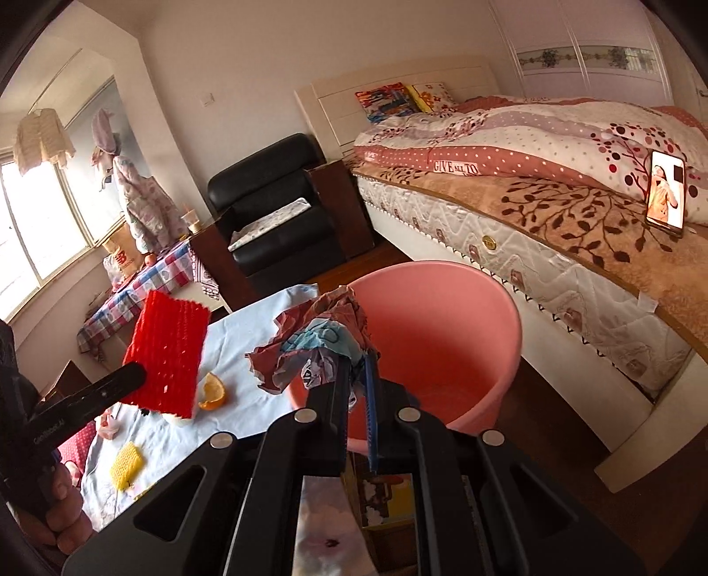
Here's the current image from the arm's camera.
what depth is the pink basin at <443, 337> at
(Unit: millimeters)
346 millimeters
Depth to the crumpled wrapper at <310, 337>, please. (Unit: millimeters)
126 millimeters
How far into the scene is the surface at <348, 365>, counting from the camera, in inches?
4.4 inches
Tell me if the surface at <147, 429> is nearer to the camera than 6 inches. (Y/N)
N
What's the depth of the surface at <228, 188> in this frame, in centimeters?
163.5 centimeters
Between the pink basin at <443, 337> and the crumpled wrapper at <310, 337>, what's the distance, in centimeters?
26.3 centimeters
